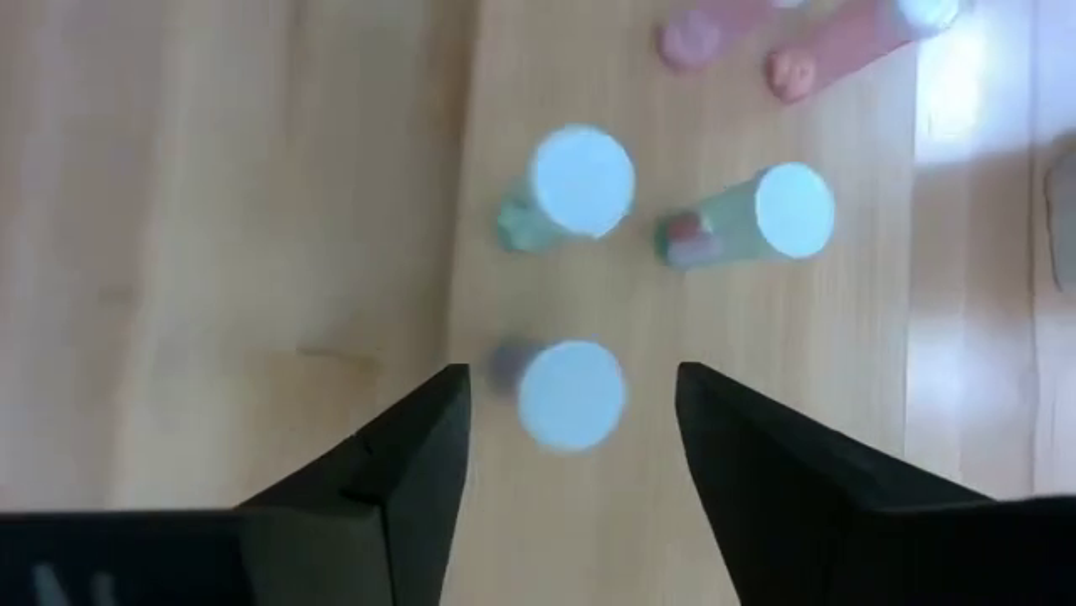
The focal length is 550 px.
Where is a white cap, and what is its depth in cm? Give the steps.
Position in the image: (572, 393)
Opposite edges: (516, 395), (626, 395)
Apparent size = 626 - 516 = 110 px
Actual size ≈ 2.7 cm
Depth = focal length · actual size / apparent size = 550 · 2.7 / 110 = 13.5 cm
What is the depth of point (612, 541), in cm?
19.5
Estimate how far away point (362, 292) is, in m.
0.219
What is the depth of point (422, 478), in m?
0.070
